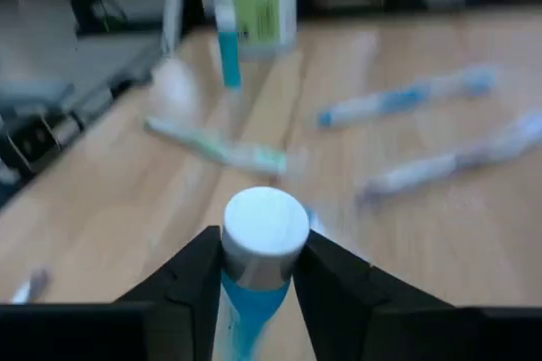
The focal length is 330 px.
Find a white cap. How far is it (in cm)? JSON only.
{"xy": [265, 234], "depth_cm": 8.5}
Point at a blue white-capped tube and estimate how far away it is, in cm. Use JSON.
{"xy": [470, 81], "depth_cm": 32.8}
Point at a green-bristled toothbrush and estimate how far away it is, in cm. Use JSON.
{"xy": [256, 158], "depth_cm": 26.7}
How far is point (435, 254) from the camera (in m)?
0.19
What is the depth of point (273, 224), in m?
0.09
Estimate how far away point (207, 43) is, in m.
0.56
